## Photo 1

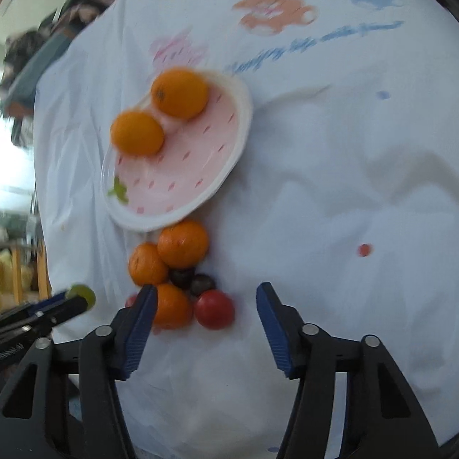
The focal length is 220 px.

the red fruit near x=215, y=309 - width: 1.3 inches
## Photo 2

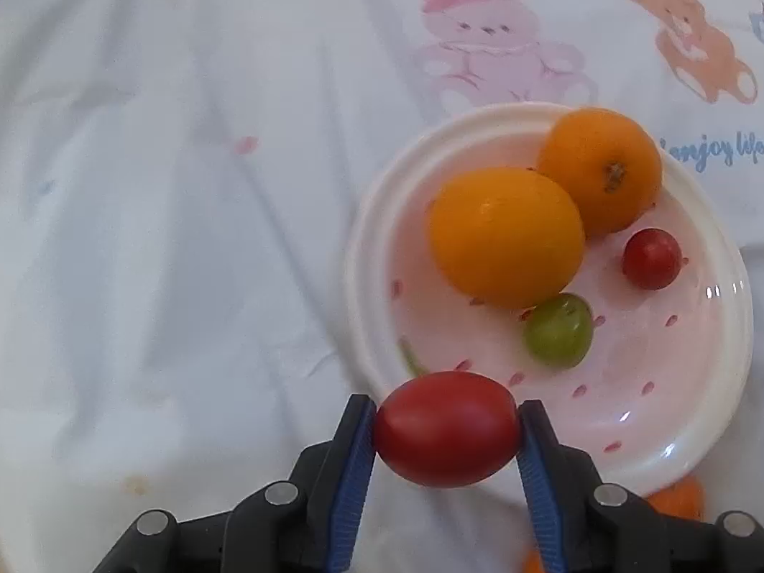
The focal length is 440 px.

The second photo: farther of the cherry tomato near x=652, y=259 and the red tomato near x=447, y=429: the cherry tomato
